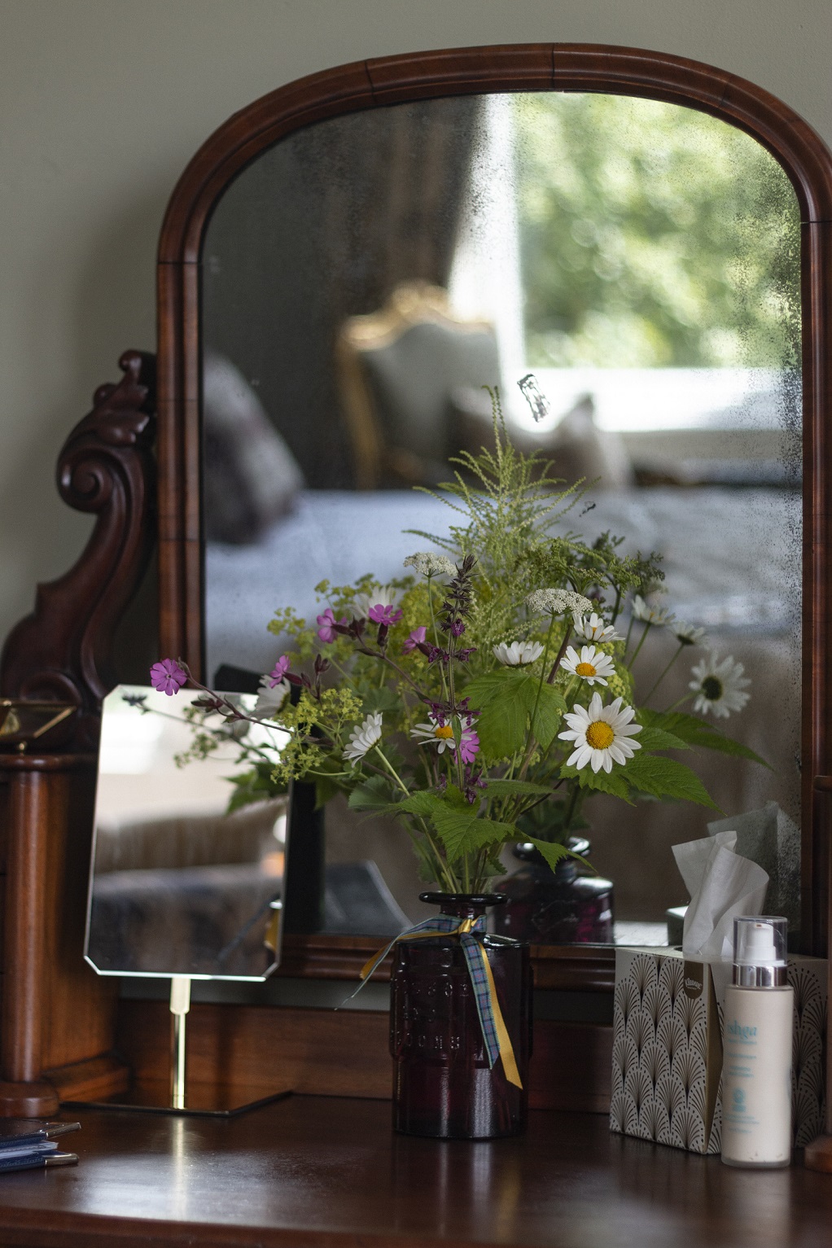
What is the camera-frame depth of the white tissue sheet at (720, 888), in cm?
205.3
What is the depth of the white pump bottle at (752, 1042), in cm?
195.6
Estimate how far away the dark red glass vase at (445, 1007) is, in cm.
202.7
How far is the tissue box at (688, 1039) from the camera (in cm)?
201.6
